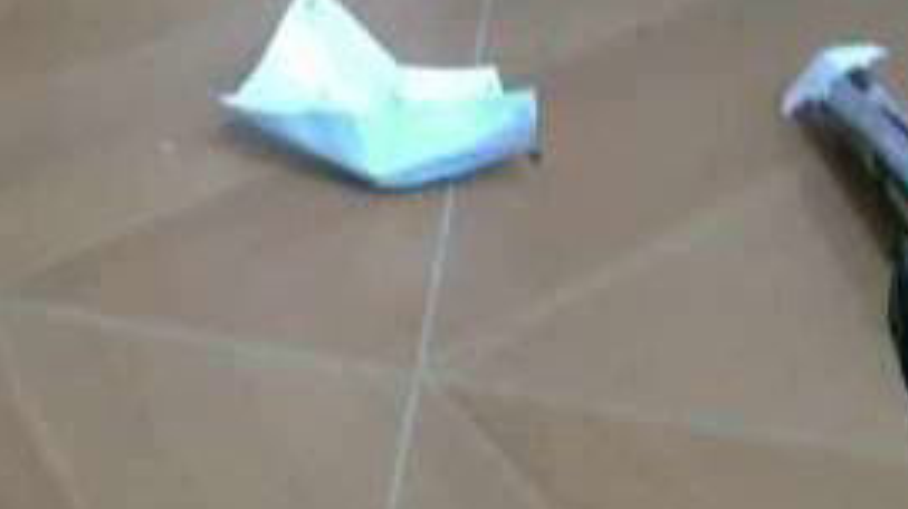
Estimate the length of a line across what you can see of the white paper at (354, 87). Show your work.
Actual size ≈ 13.4 cm
Endpoints: (270, 45), (494, 159)
Size in the image = √((494 - 270)² + (159 - 45)²) = 251 px
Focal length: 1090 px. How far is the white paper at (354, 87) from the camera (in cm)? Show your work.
Distance = focal length · actual size / size in the image = 1090 · 13.4 / 251 = 58.2 cm
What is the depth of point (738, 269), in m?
0.530
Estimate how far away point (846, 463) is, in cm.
44.3
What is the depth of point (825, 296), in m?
0.517
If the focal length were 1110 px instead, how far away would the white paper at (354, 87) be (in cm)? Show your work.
Distance = focal length · actual size / size in the image = 1110 · 13.4 / 251 = 59.3 cm
